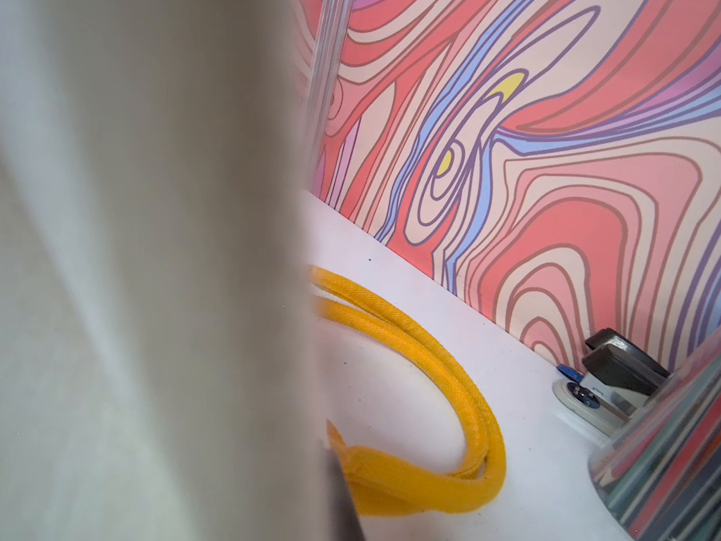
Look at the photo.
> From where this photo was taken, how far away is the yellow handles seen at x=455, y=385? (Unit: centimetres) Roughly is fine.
approx. 30 cm
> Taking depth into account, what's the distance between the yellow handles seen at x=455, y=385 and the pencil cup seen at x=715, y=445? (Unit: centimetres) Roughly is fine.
approx. 14 cm
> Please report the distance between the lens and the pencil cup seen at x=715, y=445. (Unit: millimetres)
approx. 220 mm
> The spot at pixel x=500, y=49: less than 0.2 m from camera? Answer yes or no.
no
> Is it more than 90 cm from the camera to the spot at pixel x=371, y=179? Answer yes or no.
no
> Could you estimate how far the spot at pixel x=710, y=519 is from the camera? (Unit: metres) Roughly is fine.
approx. 0.22 m
